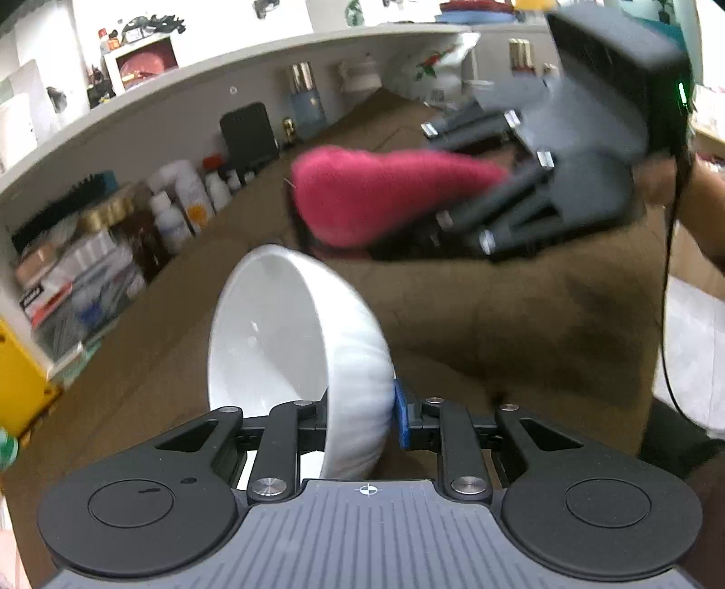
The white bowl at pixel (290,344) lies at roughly 16.5 centimeters from the camera.
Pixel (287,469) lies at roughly 6.6 centimeters from the camera.
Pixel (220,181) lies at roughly 43.4 centimeters from the camera.
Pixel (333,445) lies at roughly 10.0 centimeters from the camera.
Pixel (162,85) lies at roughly 24.8 centimeters from the camera.
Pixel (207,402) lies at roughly 22.7 centimeters from the camera.
